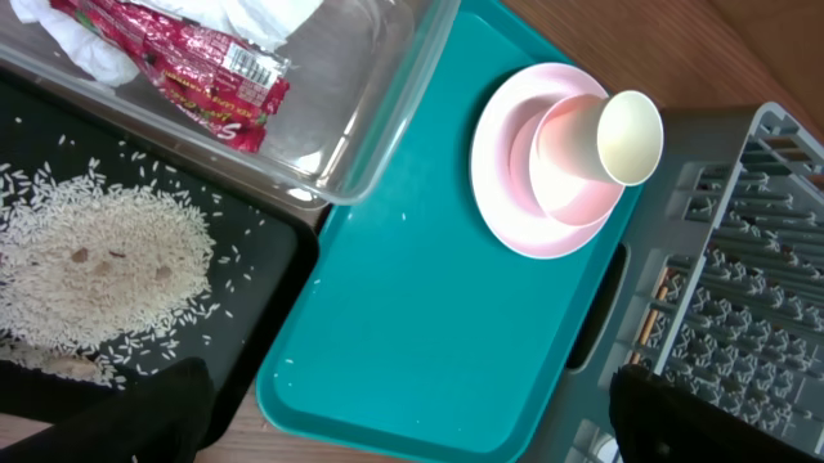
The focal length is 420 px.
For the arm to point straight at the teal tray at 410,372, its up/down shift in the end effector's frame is 22.4 cm down.
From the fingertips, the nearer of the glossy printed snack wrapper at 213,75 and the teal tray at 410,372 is the glossy printed snack wrapper.
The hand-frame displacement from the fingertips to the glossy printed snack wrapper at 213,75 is 13.0 cm left, 4.6 cm up and 21.5 cm forward.
